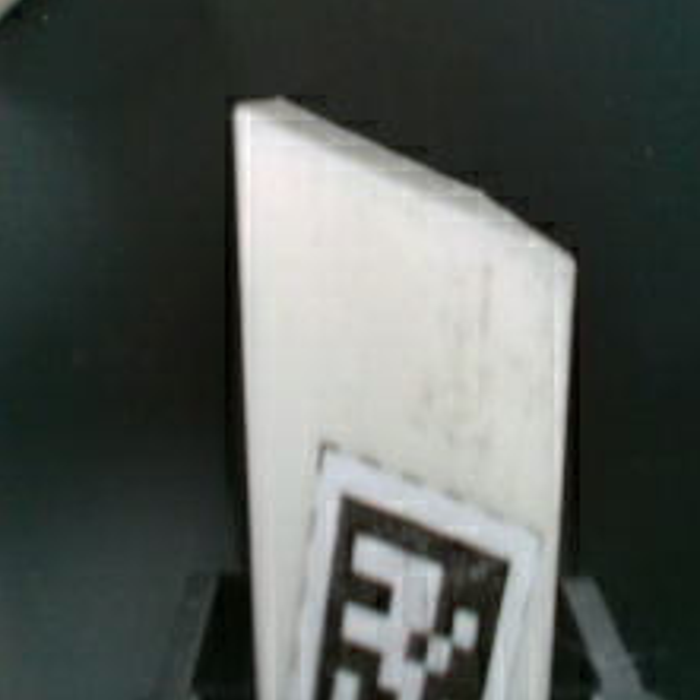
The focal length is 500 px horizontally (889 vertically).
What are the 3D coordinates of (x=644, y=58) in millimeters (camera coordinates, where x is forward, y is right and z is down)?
(84, 50, -28)

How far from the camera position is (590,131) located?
3.35 inches

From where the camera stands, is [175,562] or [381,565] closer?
[381,565]

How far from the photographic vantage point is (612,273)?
0.089 metres

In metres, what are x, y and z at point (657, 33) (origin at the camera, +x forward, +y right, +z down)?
(0.083, 0.051, -0.030)

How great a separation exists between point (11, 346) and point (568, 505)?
0.101 m

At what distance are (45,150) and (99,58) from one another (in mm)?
12

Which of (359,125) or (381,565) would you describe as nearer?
(381,565)

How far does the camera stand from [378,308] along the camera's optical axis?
5.2 cm

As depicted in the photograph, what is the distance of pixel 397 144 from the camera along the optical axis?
0.084 m

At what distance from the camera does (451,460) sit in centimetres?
5.5

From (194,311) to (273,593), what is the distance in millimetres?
44

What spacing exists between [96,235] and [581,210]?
0.083 metres

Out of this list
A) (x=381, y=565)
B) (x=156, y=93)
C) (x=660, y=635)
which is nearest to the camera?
(x=381, y=565)

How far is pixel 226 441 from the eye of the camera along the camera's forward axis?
0.091 m

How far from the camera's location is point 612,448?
0.094 m

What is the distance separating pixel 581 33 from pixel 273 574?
70mm

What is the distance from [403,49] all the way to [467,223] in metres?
0.037

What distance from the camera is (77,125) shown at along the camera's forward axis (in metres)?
0.081

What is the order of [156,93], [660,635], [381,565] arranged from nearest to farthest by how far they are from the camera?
1. [381,565]
2. [156,93]
3. [660,635]

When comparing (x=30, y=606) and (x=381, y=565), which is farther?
(x=30, y=606)

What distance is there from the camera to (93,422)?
0.292 feet

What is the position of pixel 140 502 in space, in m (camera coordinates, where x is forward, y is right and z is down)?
(0.092, -0.038, 0.015)
